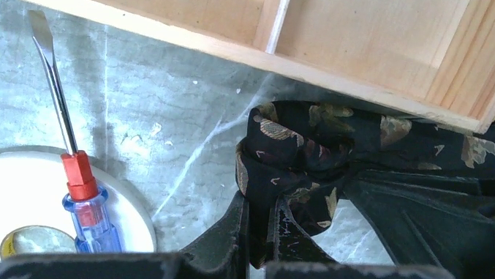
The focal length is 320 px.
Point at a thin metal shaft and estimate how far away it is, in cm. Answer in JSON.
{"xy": [42, 35], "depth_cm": 14.2}
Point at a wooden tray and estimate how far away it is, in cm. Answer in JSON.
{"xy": [417, 47], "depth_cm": 17.7}
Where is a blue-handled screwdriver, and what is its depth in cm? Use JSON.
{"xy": [85, 198], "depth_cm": 15.3}
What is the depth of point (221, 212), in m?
0.199
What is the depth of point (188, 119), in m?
0.173
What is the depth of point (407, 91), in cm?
18.6
